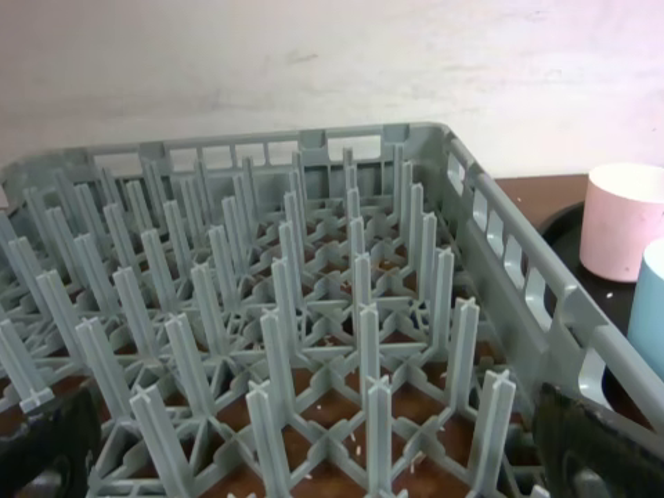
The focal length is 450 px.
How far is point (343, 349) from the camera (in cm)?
32.3
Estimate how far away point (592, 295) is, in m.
0.374
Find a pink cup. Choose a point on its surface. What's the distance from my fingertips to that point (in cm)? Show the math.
Where the fingertips would meet: pixel (314, 409), depth: about 9.5 cm
Pink cup: pixel (620, 230), depth: about 35.7 cm
Forward = object depth - fingertip depth = 35.7 - 9.5 = 26.2 cm
Right of the fingertips: about 24.3 cm
Down from the fingertips: about -5.0 cm
Straight-line distance = sqrt(forward^2 + right^2 + down^2) = sqrt(26.2^2 + 24.3^2 + (-5.0)^2) = 36.1 cm
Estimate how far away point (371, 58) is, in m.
0.544
